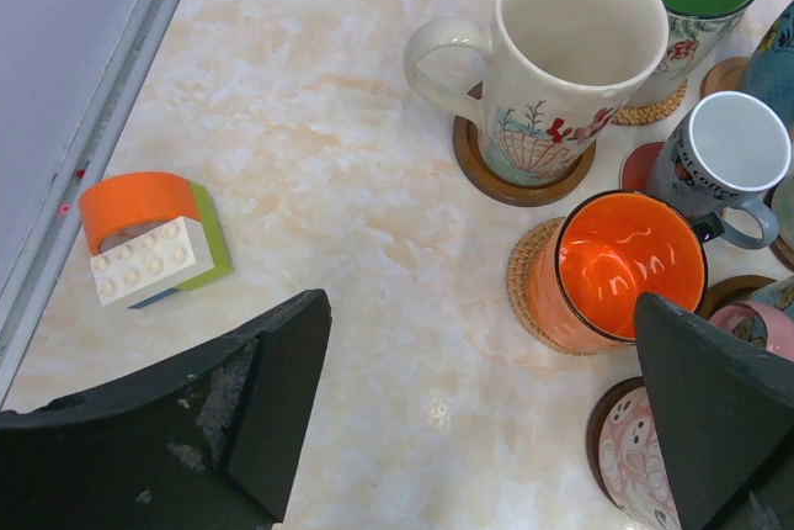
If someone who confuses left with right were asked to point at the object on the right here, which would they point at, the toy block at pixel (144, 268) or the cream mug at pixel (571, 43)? the toy block
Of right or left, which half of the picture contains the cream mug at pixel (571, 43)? right
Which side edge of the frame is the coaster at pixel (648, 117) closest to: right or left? right
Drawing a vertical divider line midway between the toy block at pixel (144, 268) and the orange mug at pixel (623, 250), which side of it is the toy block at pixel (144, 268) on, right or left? left
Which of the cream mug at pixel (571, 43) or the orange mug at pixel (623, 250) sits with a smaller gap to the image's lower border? the orange mug
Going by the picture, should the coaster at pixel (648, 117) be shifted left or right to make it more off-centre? right
